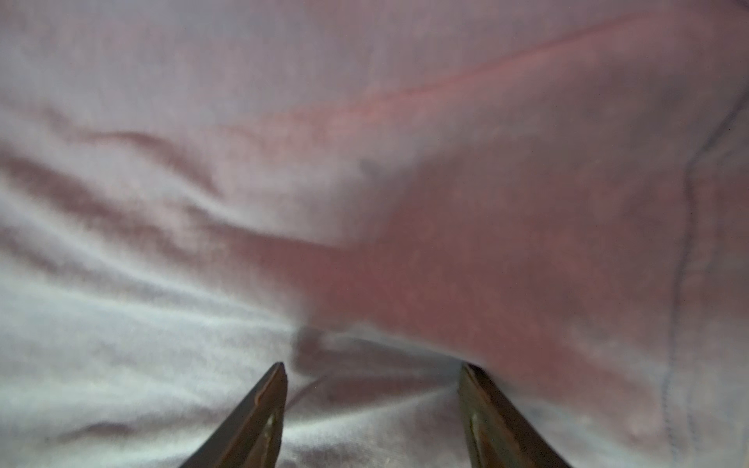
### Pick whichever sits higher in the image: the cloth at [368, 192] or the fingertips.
In the image, the cloth at [368, 192] appears higher than the fingertips.

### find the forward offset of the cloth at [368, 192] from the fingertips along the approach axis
23 mm from the fingertips.

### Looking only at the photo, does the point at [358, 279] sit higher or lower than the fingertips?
In the photo, the point at [358, 279] appears higher than the fingertips.

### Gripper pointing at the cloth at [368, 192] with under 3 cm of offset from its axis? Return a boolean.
false

